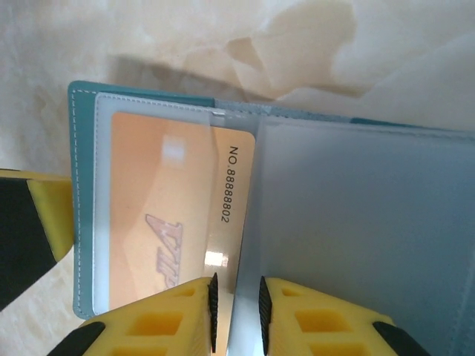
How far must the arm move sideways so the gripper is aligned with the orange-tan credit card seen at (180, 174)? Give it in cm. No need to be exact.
2 cm left.

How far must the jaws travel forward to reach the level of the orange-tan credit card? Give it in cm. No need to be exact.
2 cm.

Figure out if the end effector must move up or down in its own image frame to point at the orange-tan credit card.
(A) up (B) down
A

